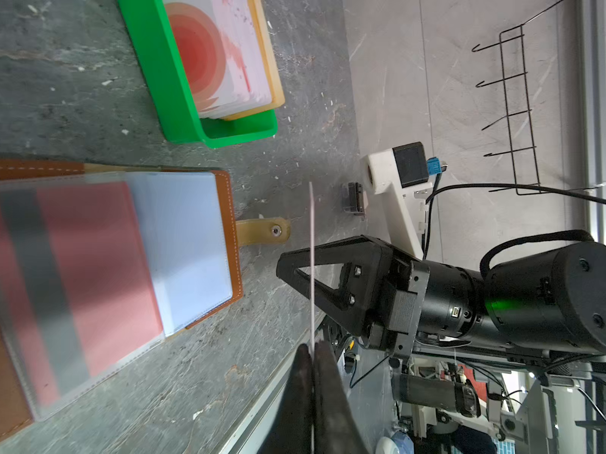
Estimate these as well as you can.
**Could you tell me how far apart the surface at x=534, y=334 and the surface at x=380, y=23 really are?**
Approximately 738 millimeters

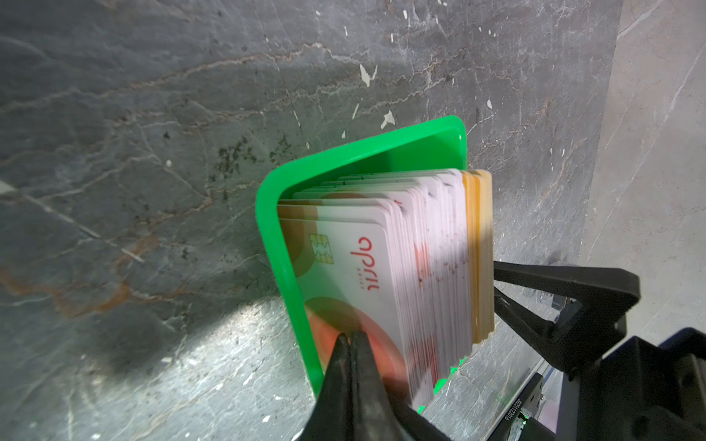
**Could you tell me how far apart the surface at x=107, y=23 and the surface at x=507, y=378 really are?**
Approximately 462 millimeters

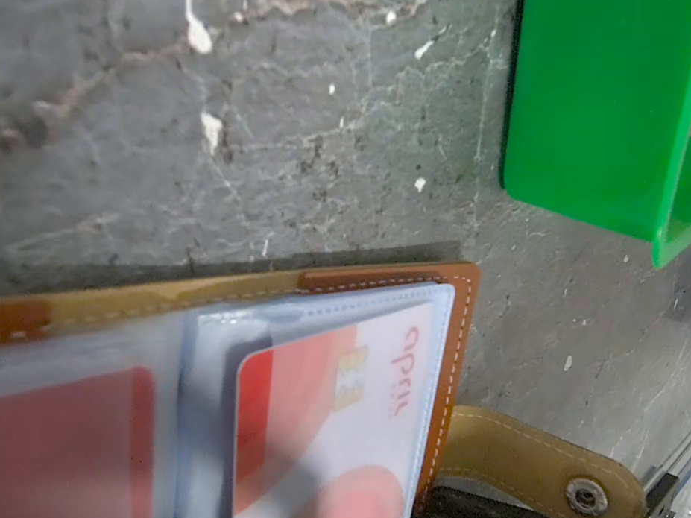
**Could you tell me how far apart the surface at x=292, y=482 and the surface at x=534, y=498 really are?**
Approximately 75 millimeters

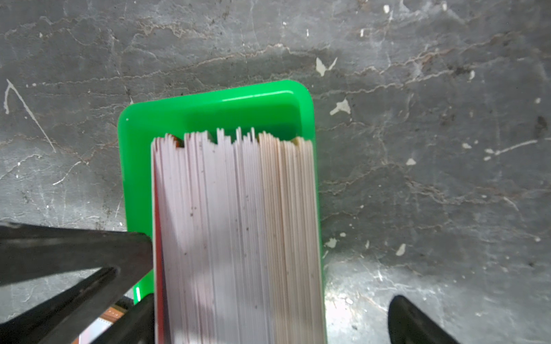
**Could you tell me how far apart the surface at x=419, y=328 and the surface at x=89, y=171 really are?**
Approximately 212 millimeters

